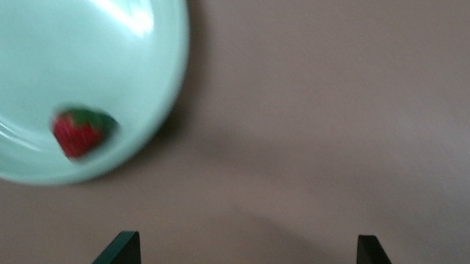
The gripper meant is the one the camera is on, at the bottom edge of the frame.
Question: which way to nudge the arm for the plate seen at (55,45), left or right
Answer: left

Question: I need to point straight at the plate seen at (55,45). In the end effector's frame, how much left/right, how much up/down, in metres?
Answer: left 0.141 / up 0.103

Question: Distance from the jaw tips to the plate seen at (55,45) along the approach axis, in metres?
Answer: 0.100

